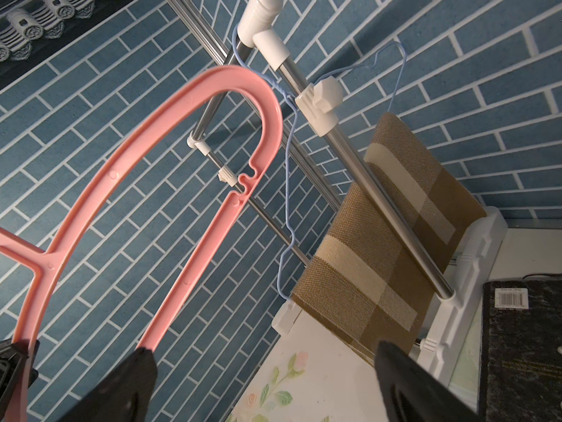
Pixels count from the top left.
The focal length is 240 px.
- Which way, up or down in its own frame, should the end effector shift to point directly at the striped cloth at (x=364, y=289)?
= down
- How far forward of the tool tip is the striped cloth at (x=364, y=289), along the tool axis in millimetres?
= 175
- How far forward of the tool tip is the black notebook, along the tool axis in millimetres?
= 171
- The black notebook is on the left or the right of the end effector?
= right
